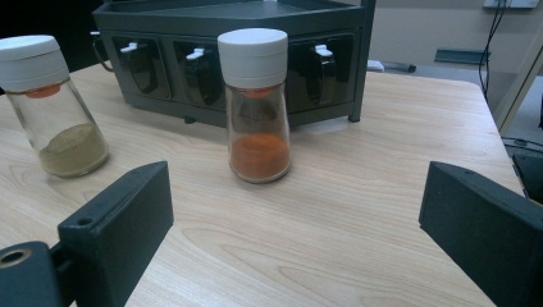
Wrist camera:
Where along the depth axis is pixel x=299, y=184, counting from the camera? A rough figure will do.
approx. 30 centimetres

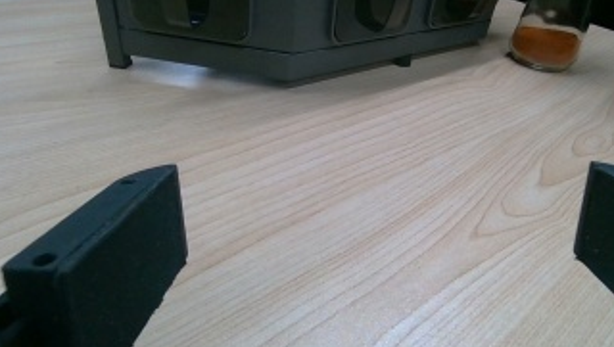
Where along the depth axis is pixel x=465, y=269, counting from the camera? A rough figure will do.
approx. 19 centimetres

